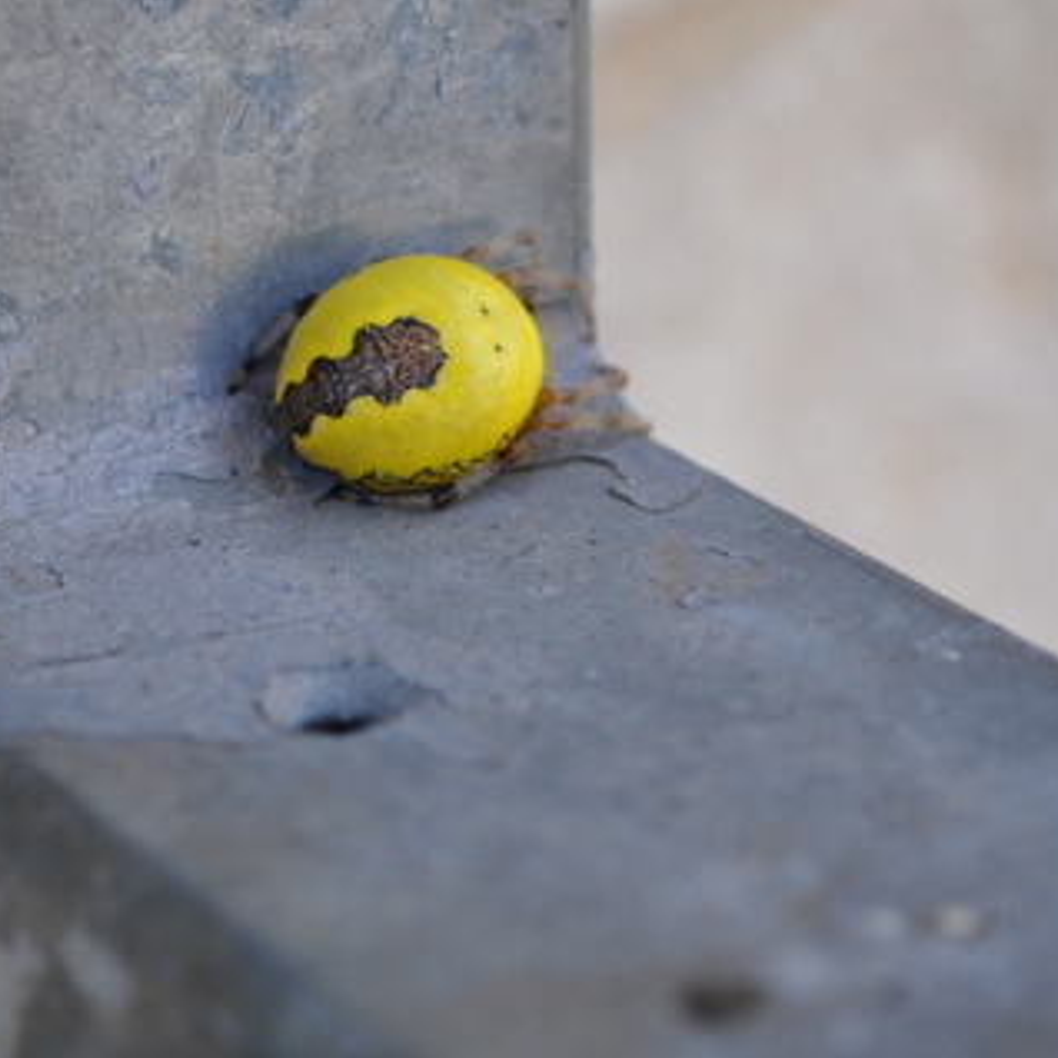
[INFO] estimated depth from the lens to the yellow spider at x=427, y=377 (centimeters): 21.0
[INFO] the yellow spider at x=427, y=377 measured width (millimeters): 12
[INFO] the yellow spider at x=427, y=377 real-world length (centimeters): 1.9
